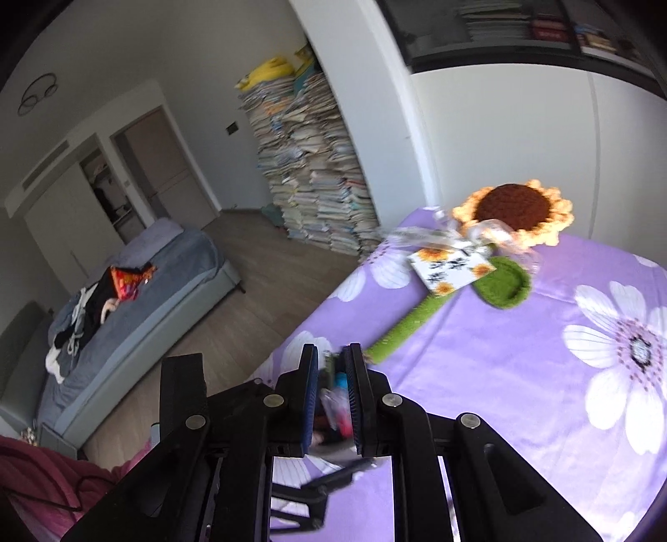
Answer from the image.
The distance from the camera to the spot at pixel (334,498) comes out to 0.18 m.
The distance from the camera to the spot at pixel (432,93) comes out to 0.53 m.
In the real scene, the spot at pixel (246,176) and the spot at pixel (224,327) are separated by 1.68 m, point to point.
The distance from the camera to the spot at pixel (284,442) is 0.06 m.
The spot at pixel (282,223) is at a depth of 1.94 m.
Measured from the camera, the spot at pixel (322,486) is 0.14 m away.
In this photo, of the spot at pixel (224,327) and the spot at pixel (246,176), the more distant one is the spot at pixel (246,176).
